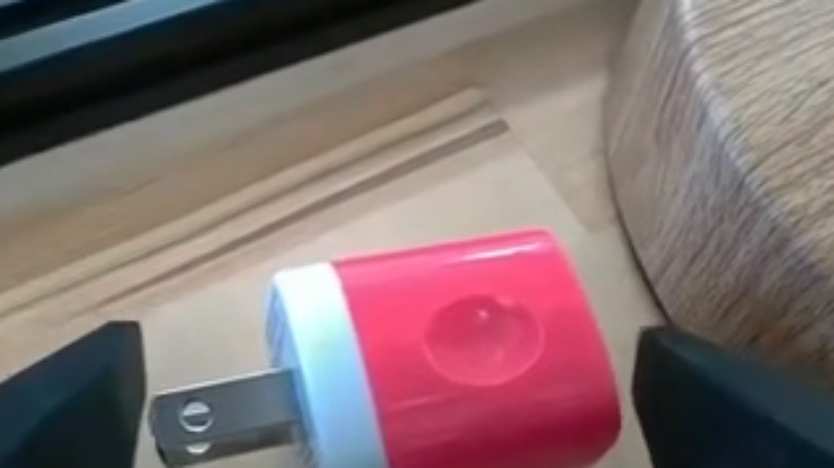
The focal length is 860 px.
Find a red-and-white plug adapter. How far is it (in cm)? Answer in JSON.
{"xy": [440, 387], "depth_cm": 8.9}
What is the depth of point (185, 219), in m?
0.132
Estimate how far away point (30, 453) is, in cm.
7.4
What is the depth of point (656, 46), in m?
0.125
